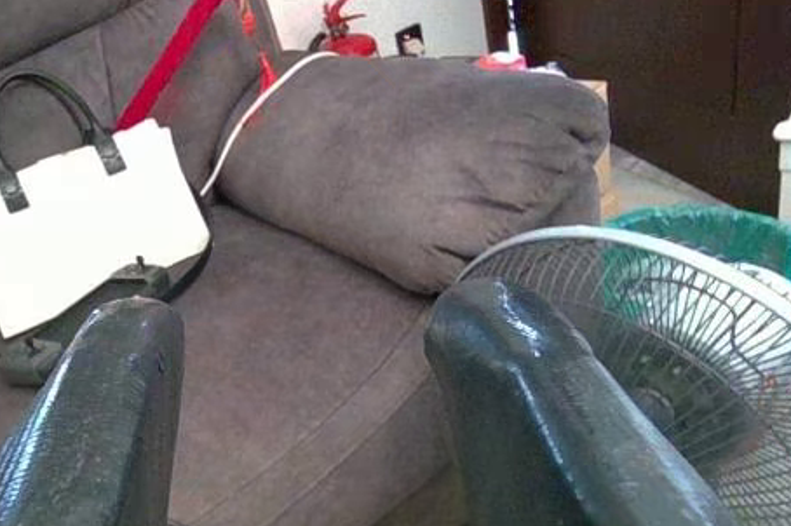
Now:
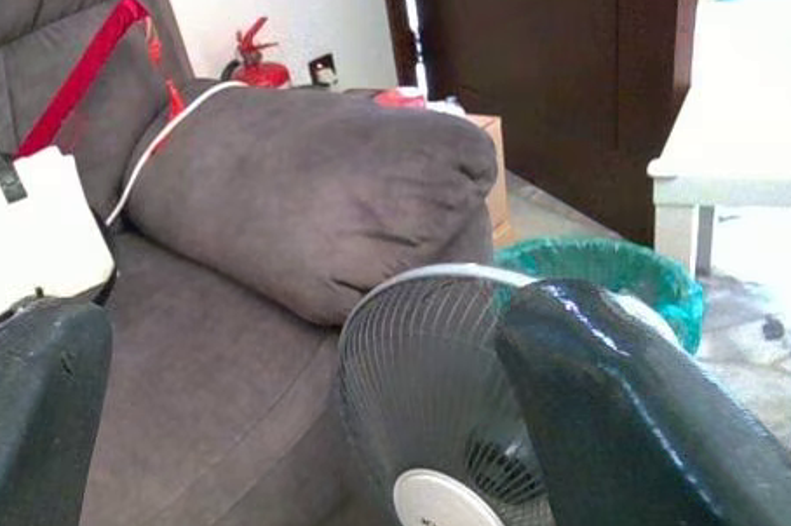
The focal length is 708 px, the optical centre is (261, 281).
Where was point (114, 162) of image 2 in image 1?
[207, 135]
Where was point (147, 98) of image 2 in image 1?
[239, 71]
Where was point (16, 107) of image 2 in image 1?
[113, 82]
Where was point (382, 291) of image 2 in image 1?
[491, 256]
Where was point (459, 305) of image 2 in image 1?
[578, 267]
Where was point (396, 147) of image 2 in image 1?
[501, 110]
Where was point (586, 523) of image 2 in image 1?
on the gripper
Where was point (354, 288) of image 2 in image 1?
[457, 255]
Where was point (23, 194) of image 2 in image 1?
[122, 166]
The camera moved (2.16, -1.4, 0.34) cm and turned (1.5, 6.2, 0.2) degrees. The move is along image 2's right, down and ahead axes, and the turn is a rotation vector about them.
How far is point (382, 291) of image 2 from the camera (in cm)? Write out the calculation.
In image 1: (491, 256)
Lens distortion: small
Corrected for the turn = (491, 256) rotated by (-1.5, -6.2, -0.2) degrees = (409, 274)
Disparity in x = 409 - 382 = 27 px
Pixels from centre = 409 - 261 = 148 px
Depth = (focal length * move right - pixels from centre * move ahead) / disparity = (708 * 2.16 - 148 * 0.34) / 27 = (1529.28 - 50.32) / 27 = 1478.96 / 27 = 54.8 cm
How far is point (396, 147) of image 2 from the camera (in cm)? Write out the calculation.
In image 1: (501, 110)
Lens distortion: small
Corrected for the turn = (501, 110) rotated by (-1.5, -6.2, -0.2) degrees = (417, 134)
Disparity in x = 417 - 396 = 21 px
Pixels from centre = 417 - 261 = 156 px
Depth = (focal length * move right - pixels from centre * move ahead) / disparity = (708 * 2.16 - 156 * 0.34) / 21 = (1529.28 - 53.04) / 21 = 1476.24 / 21 = 70.3 cm
